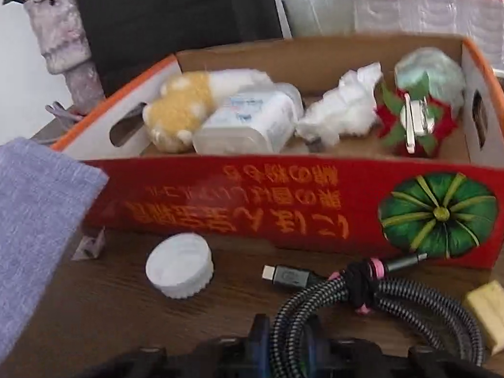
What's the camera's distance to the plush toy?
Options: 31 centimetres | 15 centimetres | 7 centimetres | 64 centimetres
31 centimetres
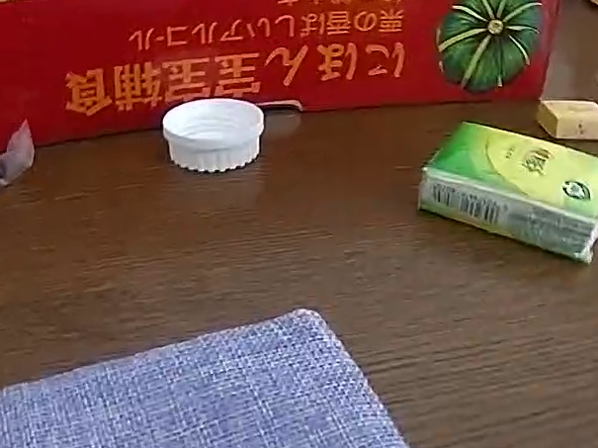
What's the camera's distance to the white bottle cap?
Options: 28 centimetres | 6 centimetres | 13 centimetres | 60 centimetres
28 centimetres
